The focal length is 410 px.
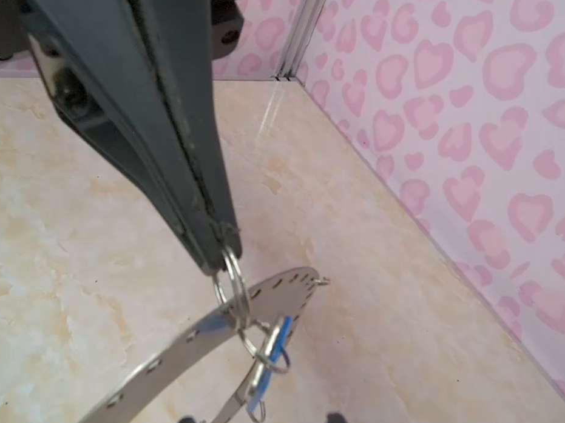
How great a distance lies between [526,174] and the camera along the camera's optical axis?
23.16 inches

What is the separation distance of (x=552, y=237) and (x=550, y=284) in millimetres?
61

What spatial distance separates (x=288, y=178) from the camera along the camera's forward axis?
0.655m

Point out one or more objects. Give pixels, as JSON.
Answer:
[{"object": "blue-tagged key", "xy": [280, 345]}]

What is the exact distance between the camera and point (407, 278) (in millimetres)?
601

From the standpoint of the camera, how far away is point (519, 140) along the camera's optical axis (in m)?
0.589

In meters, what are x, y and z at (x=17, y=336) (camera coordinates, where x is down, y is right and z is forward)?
(0.106, -0.241, 0.359)

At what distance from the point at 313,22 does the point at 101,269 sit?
66.3 cm

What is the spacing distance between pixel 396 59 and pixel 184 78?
0.705 meters

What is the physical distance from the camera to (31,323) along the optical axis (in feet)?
1.216

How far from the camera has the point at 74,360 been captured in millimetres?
364

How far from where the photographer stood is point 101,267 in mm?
433

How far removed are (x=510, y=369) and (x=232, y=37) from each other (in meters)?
0.573

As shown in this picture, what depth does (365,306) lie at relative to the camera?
1.760ft

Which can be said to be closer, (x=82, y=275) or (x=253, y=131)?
(x=82, y=275)

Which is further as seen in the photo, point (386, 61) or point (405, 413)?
point (386, 61)

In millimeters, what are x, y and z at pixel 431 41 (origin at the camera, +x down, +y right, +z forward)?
(-259, 239, 671)
